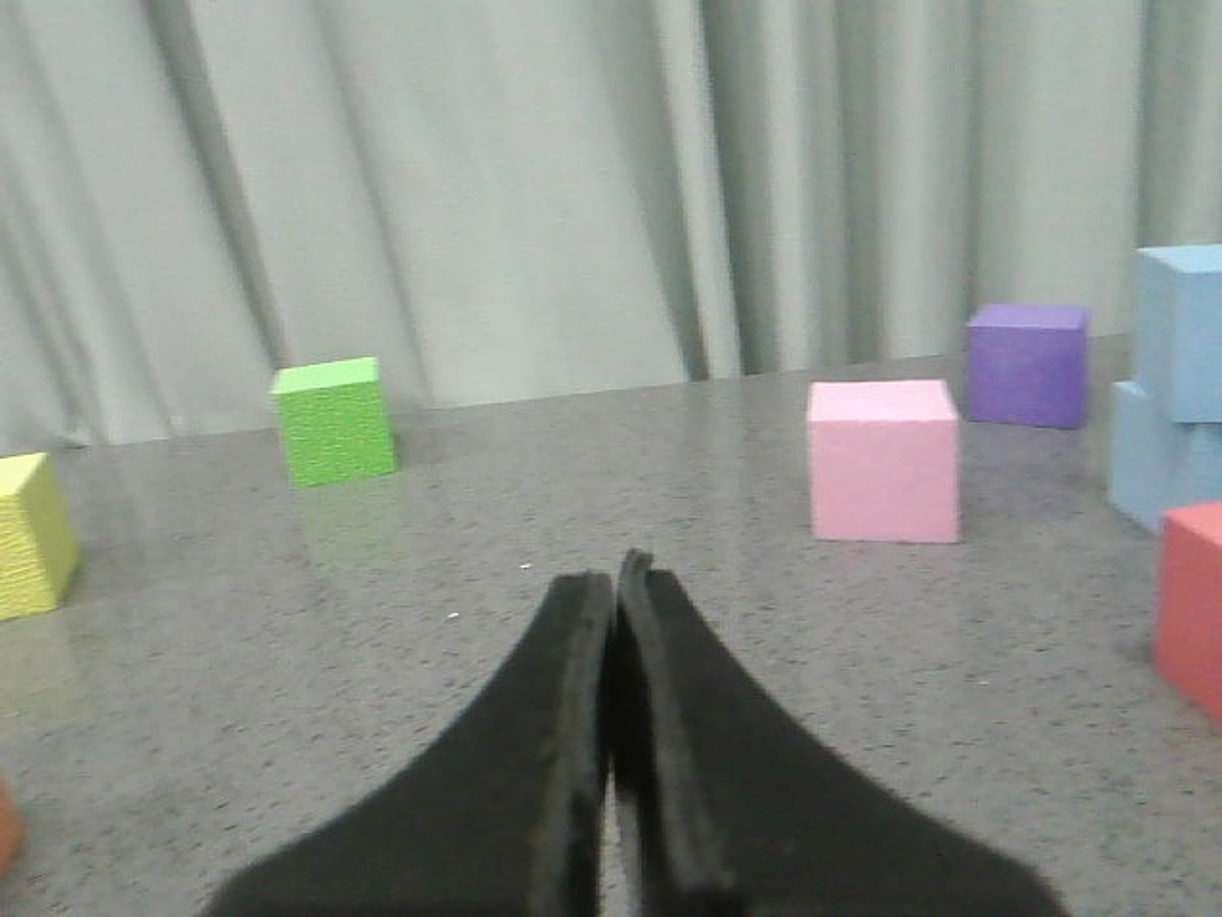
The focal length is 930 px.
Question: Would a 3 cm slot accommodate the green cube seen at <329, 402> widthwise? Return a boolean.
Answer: False

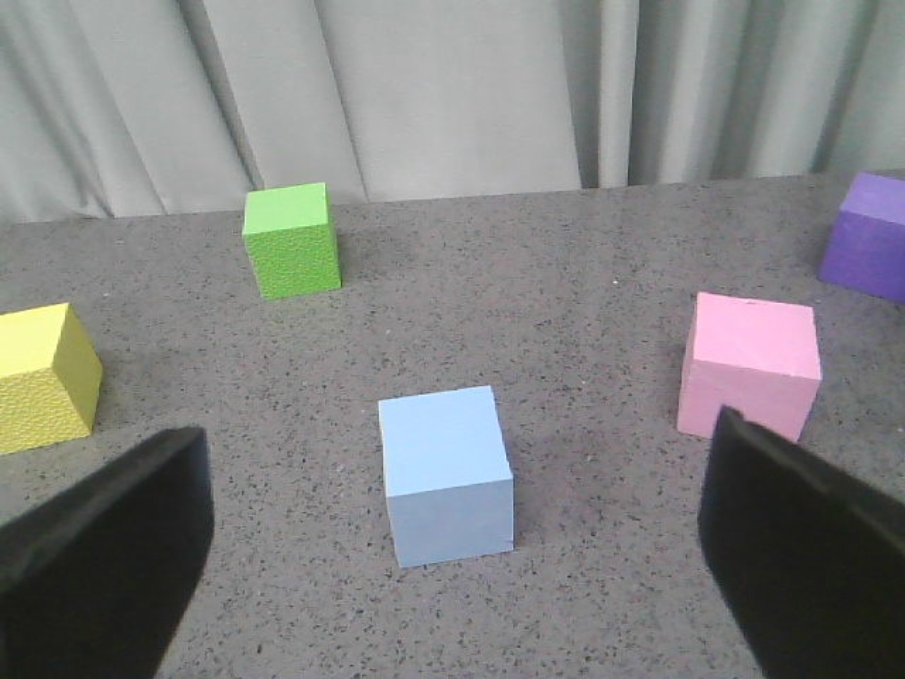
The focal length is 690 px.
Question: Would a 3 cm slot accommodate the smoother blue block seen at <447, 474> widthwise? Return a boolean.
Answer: False

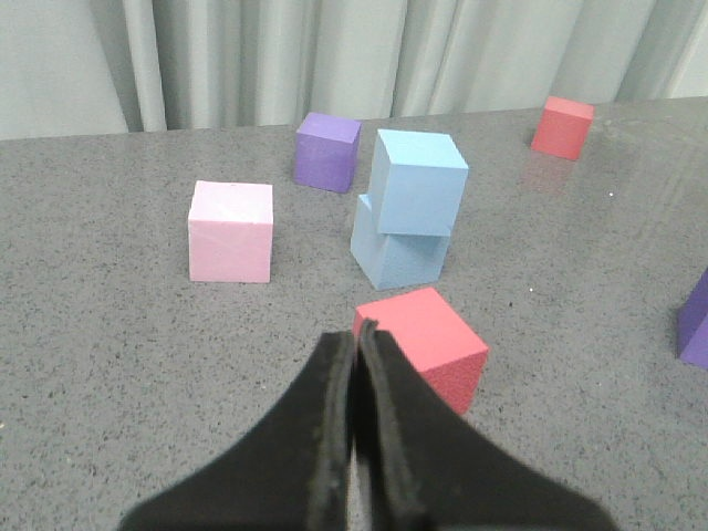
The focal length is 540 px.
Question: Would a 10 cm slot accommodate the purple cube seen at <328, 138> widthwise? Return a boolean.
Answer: True

